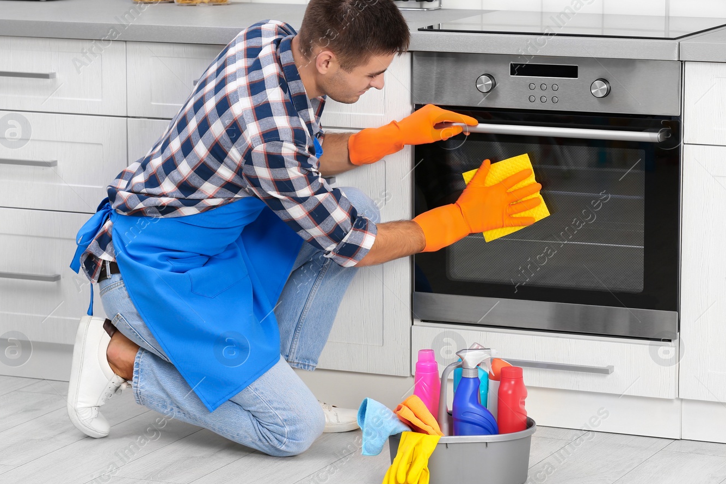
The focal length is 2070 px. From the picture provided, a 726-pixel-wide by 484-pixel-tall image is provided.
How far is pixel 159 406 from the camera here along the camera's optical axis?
4.36m

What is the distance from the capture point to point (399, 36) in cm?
380

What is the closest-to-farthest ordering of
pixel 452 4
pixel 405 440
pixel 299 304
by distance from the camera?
pixel 405 440 → pixel 299 304 → pixel 452 4

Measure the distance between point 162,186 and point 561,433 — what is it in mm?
1082

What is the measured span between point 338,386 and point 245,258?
61 centimetres

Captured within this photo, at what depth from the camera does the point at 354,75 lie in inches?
153

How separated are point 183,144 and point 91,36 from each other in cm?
83

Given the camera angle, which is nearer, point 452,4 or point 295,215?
point 295,215

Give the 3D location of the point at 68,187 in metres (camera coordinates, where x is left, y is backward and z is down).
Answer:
(0.72, -5.04, -0.13)

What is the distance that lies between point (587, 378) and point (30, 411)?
52.9 inches

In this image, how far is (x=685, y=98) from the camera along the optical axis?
414cm

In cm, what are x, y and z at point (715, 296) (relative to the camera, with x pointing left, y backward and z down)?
(-72, -426, 11)

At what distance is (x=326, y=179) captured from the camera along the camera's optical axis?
462 centimetres

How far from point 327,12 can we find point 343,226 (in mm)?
457

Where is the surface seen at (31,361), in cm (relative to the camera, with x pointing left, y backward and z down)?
(85, -531, 31)

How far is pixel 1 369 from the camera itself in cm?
535

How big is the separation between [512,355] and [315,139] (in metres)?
0.67

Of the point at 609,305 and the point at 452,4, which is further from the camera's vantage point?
the point at 452,4

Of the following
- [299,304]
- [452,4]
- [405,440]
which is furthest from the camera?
[452,4]

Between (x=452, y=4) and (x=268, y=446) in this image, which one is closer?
(x=268, y=446)

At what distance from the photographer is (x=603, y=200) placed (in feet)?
14.1

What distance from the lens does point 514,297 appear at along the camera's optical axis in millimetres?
4526

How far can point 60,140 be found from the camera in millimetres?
5004
